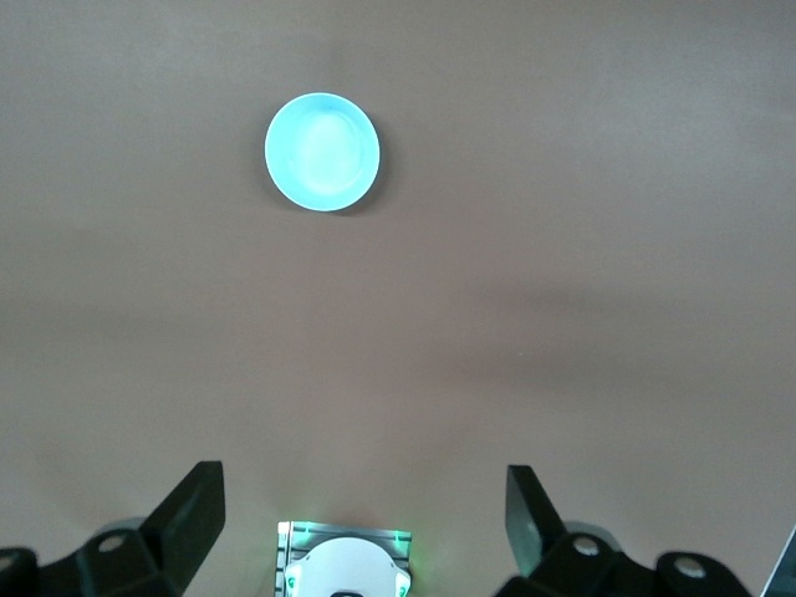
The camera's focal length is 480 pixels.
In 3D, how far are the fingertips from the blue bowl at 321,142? Looks like 44.9 cm.
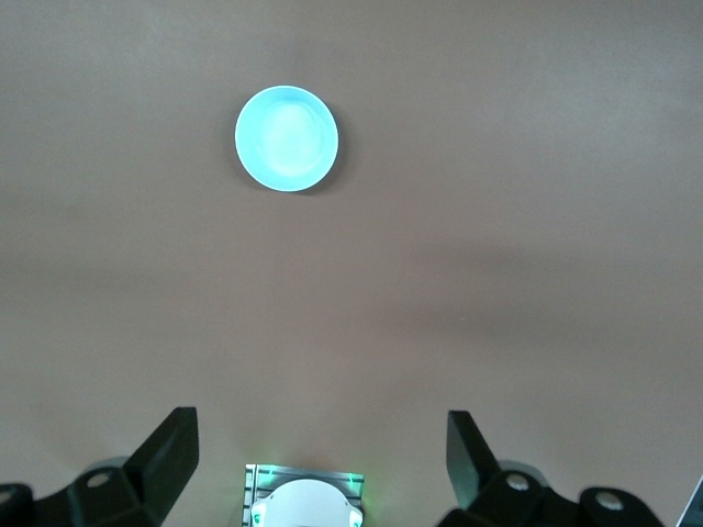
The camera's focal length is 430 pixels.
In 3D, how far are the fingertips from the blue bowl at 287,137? Looks like 43.4 cm.
